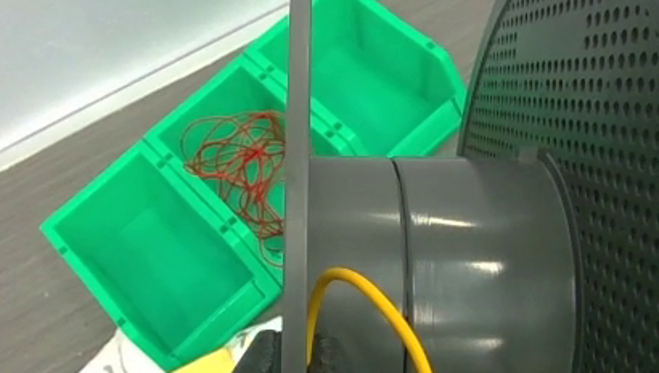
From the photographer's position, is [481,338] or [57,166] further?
[57,166]

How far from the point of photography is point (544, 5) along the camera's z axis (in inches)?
7.24

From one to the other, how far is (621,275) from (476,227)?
0.112 feet

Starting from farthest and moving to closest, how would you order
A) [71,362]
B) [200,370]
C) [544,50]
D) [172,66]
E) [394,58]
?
[172,66]
[394,58]
[71,362]
[200,370]
[544,50]

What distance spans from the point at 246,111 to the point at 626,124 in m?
0.561

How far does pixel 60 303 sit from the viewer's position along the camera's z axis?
651 millimetres

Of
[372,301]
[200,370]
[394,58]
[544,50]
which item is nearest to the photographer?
[372,301]

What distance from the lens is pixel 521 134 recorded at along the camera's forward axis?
19.3 cm

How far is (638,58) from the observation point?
0.452 ft

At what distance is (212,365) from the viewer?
56.2 centimetres

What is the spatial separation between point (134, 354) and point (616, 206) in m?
0.500

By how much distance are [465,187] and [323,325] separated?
48 millimetres

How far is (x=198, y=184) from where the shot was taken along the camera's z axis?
1.962 feet

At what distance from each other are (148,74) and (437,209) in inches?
25.75

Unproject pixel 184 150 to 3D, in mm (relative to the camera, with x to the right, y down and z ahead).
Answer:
(-136, -33, 651)

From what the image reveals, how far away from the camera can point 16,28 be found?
65.0cm

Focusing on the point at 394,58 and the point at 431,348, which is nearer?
the point at 431,348

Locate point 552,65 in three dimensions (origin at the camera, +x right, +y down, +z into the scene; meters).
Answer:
(0.055, -0.030, 0.178)

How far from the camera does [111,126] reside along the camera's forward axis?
0.736m

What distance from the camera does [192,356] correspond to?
0.571 meters

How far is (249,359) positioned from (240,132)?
0.578m

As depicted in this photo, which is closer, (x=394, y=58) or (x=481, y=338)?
(x=481, y=338)

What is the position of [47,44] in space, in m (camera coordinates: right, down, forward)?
(-0.274, -0.137, 0.680)
